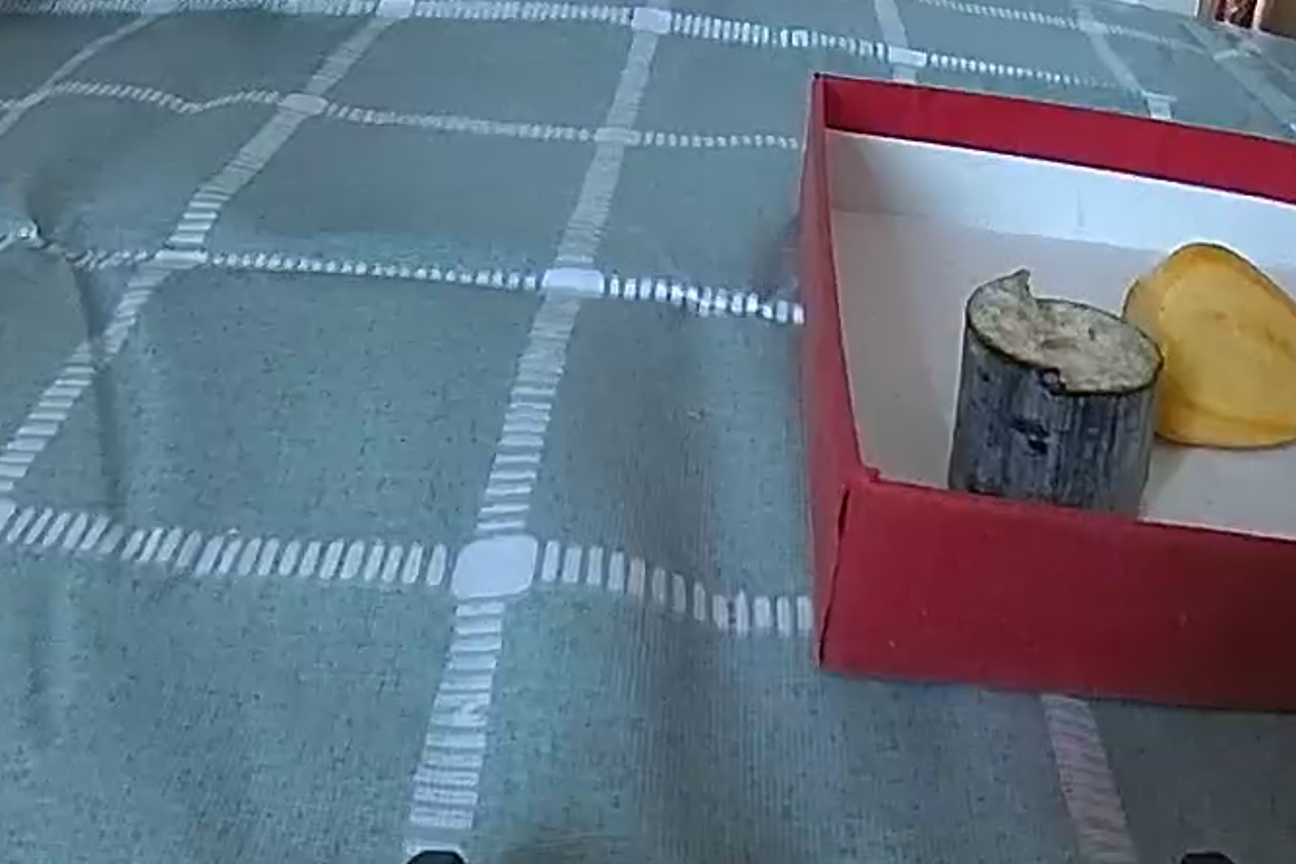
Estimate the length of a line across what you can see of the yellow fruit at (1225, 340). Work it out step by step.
True span ≈ 4.2 cm
Edges: (1199, 243), (1255, 446)
Span in pixels = √((1255 - 1199)² + (446 - 243)²) = 211 px
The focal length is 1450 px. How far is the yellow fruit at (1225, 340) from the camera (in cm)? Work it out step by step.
Depth = focal length × true span / span in pixels = 1450 × 4.2 / 211 = 28.9 cm
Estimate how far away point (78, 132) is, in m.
0.35
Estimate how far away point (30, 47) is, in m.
0.40
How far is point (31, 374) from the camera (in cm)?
24.8
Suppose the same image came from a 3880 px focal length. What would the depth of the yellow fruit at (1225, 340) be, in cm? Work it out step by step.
Depth = focal length × true span / span in pixels = 3880 × 4.2 / 211 = 77.2 cm
